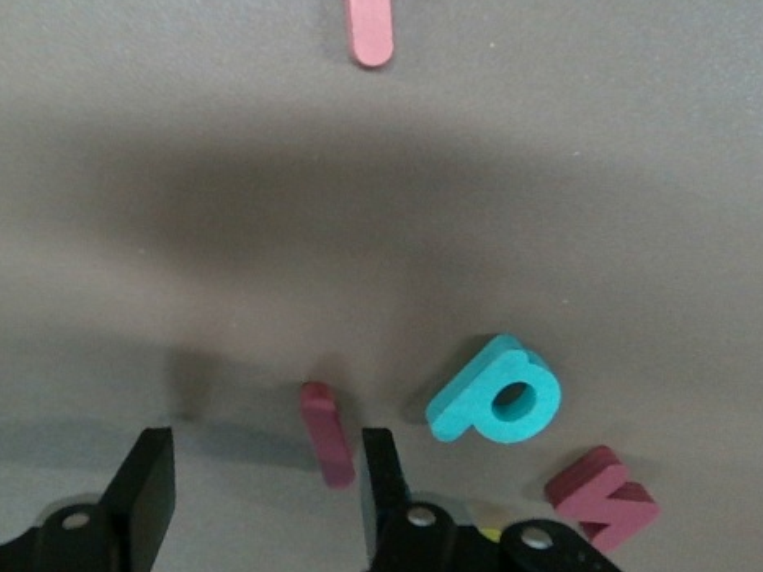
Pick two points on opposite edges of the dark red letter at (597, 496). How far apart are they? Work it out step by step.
Real span ≈ 2.6 cm
Edges: (570, 464), (630, 536)
Apparent span = √((630 - 570)² + (536 - 464)²) = 94 px
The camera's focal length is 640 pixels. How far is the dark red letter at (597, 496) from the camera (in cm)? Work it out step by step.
Distance = focal length × real span / apparent span = 640 × 2.6 / 94 = 17.7 cm
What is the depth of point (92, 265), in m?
0.148
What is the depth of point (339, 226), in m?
0.149
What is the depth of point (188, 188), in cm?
14.4
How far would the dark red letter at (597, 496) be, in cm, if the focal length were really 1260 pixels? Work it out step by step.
Distance = focal length × real span / apparent span = 1260 × 2.6 / 94 = 34.9 cm
